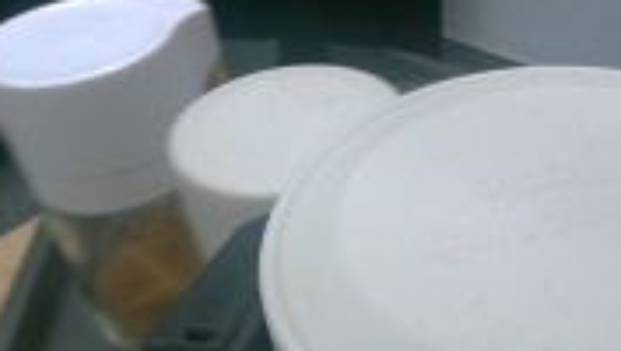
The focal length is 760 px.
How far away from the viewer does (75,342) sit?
1.093 ft

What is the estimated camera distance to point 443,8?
2039mm

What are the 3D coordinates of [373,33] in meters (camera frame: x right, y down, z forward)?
(0.172, -0.372, 2.026)

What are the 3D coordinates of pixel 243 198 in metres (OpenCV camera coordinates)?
(-0.014, 0.005, 0.174)

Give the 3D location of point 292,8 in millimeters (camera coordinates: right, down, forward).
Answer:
(-31, -390, 1856)

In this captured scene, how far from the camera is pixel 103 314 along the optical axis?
0.961 feet

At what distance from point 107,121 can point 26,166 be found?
0.032m

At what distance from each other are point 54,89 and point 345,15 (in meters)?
1.795

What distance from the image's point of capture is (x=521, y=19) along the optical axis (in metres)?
1.861

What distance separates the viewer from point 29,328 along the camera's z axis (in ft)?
1.071

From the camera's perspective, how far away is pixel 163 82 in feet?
0.793

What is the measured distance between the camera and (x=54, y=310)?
1.123 ft

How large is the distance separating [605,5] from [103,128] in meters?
1.634

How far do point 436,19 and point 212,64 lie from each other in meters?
1.842

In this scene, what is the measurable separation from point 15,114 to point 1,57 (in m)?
0.023

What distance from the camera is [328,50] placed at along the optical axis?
1981 millimetres

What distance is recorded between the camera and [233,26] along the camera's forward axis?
1931 mm

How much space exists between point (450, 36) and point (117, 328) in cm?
189.5
